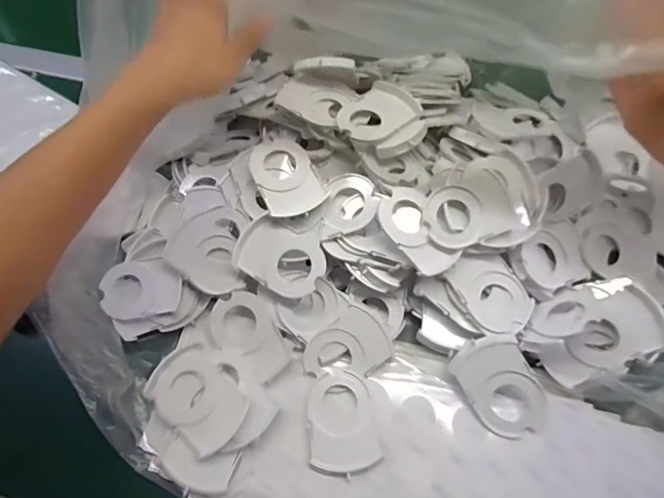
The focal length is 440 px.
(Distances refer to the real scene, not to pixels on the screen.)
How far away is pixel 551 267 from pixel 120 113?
37.5cm

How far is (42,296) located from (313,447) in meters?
0.260

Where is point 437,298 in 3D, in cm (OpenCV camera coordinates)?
(9.2, 4.4, 38.9)

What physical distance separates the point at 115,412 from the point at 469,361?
0.298 meters

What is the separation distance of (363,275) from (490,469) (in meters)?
0.184

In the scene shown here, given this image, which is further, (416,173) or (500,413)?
(416,173)

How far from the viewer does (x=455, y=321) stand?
0.387m

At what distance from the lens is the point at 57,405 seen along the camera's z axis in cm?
39.3

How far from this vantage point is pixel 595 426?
365mm

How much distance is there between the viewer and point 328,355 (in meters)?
0.383

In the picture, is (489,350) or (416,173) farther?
(416,173)

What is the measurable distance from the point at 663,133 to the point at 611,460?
246mm

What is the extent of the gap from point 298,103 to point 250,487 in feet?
1.127

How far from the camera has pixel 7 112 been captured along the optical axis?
518 millimetres

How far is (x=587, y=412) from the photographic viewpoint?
0.370 metres

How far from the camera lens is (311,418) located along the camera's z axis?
360mm

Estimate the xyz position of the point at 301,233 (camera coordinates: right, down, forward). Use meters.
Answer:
(-0.028, -0.014, 0.389)

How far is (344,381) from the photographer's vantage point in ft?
1.237

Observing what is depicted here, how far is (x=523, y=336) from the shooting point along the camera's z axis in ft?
1.253

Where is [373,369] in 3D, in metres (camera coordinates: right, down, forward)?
(0.036, 0.105, 0.382)

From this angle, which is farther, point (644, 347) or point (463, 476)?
point (644, 347)
